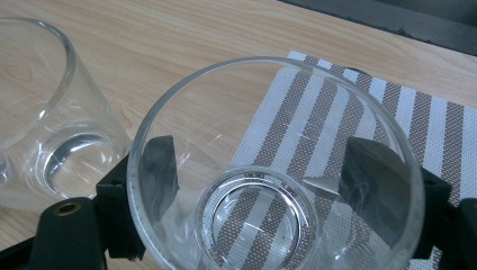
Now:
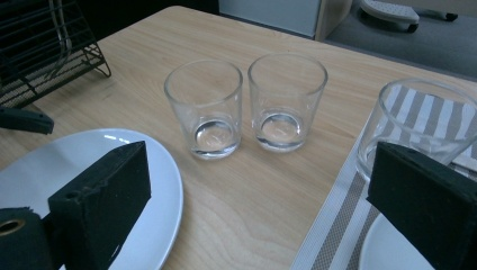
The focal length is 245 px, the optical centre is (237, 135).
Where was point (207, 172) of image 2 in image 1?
out of view
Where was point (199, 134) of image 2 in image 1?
out of view
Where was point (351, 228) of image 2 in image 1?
out of view
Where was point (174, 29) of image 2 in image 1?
out of view
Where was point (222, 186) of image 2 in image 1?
out of view
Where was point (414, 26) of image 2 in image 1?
out of view
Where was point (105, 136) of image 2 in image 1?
out of view
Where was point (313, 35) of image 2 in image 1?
out of view
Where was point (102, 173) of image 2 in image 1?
on the gripper
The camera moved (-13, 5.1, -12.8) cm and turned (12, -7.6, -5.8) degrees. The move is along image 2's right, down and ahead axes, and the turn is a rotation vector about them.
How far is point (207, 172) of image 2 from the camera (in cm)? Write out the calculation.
Same point in image 1: out of view, so can't triangulate
Estimated depth: about 25.8 cm
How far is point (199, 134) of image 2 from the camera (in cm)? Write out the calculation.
Same point in image 1: out of view, so can't triangulate
Estimated depth: about 23.4 cm
